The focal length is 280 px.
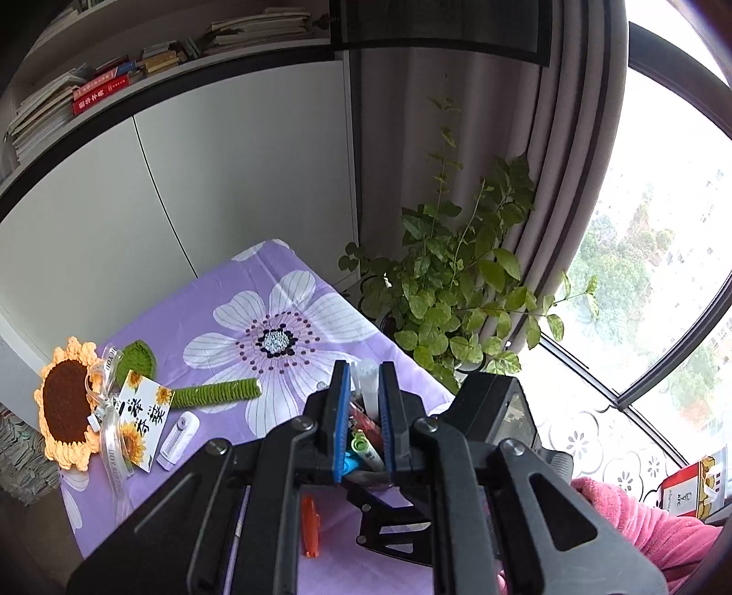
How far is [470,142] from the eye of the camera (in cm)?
51.4

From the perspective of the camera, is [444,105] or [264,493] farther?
[444,105]

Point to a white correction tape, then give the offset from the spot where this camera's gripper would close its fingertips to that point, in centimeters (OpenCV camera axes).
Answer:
[179,440], offset (-21.0, 12.2, 10.1)

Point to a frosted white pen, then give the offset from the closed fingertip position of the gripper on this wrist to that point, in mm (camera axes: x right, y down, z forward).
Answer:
(367,387), offset (0, 4, -11)

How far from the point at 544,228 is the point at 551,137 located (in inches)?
8.28

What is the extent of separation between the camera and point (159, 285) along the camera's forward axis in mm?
553

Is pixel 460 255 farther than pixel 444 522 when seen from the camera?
Yes

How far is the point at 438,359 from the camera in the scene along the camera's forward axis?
62.5 centimetres

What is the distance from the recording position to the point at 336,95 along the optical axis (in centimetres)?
59.3

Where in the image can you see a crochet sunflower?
(69,403)

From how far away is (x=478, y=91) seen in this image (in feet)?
1.404

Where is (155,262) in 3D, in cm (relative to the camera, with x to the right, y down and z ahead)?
(-49.5, -8.6, 51.7)

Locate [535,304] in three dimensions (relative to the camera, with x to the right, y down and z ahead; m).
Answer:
(0.385, 0.011, 0.561)

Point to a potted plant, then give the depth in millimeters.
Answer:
[458,284], 584 millimeters

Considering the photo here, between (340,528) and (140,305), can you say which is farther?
(140,305)

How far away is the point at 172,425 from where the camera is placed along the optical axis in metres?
0.252

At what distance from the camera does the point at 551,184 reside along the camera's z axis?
448mm

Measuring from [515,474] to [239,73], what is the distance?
2.335ft

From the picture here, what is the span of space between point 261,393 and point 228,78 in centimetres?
61.0

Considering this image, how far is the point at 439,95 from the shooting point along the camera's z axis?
1.659 feet

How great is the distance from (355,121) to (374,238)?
0.430 m
